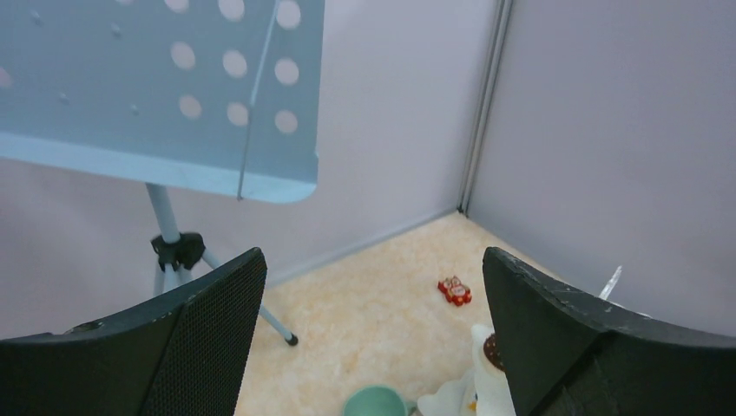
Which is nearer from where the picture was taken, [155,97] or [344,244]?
[155,97]

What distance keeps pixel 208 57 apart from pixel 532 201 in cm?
88.9

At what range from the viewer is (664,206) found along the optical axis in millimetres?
746

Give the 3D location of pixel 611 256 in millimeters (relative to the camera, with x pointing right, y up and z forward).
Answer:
(548, -111, 859)

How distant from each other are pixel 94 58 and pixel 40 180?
1.054ft

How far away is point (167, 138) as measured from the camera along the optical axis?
34.6 cm

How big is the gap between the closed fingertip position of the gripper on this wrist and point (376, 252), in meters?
0.801

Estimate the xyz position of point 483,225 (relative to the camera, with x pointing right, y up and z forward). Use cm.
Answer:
(33.5, -5.4, 114.7)

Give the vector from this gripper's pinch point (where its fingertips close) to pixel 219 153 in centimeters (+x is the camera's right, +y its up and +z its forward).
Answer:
(-14.4, 7.0, 19.8)

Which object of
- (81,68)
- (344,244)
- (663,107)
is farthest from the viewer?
(344,244)

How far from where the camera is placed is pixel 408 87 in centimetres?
83.9

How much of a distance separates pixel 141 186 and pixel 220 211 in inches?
5.61

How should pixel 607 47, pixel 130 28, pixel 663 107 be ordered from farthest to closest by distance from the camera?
pixel 607 47 > pixel 663 107 > pixel 130 28

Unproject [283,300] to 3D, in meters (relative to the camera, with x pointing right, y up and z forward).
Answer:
(-0.193, -0.196, 0.794)

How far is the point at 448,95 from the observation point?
0.925m

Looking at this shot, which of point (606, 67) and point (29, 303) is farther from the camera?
point (606, 67)

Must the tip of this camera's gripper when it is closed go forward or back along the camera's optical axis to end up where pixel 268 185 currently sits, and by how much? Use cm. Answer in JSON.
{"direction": "forward", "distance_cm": 19.4}

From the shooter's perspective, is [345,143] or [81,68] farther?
[345,143]

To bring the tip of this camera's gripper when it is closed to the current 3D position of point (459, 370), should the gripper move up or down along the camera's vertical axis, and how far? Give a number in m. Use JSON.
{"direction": "down", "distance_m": 0.274}

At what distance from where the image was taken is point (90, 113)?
341 mm

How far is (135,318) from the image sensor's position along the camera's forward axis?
79 millimetres

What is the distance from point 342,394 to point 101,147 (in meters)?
0.503

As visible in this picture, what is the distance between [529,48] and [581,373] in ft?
3.125

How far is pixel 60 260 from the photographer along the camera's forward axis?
576mm

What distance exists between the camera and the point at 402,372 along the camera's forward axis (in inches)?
26.19

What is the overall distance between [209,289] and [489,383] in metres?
0.498

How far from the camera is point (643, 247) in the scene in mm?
800
